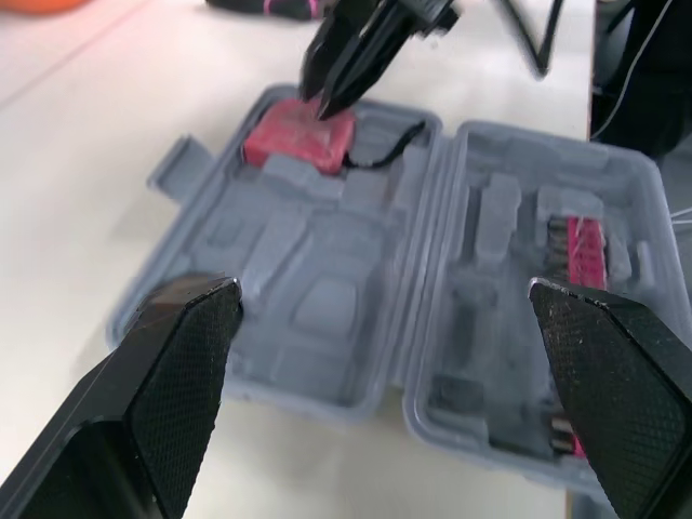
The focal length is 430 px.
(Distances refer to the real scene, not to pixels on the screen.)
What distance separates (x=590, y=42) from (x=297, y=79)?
0.265 meters

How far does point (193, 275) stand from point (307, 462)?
103 mm

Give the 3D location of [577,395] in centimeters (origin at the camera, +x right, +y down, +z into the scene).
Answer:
(4.6, 2.7, 8.1)

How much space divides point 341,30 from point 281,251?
13.0 centimetres

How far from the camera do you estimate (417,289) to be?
197 mm

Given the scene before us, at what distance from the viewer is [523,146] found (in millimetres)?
258

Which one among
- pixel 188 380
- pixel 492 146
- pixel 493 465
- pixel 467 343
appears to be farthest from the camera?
pixel 492 146

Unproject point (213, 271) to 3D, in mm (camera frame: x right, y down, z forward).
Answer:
(-65, 8, 211)

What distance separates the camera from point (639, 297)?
20.5 cm

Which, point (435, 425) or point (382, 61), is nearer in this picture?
point (435, 425)

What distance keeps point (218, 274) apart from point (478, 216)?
142 mm

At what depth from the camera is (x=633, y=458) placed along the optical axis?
65 millimetres

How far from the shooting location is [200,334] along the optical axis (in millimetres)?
77

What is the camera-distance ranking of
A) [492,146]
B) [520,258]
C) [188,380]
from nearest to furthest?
[188,380] → [520,258] → [492,146]

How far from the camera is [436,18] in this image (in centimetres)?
20.9

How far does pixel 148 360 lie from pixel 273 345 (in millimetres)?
130

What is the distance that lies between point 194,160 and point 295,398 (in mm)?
146

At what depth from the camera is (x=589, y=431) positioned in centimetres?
7.7

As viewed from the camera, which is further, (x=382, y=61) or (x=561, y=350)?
(x=382, y=61)

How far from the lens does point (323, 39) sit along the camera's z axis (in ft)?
0.798

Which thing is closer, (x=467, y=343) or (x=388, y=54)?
(x=467, y=343)

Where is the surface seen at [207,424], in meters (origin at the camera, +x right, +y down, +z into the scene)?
(-0.026, 0.031, 0.078)

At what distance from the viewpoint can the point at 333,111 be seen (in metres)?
0.258
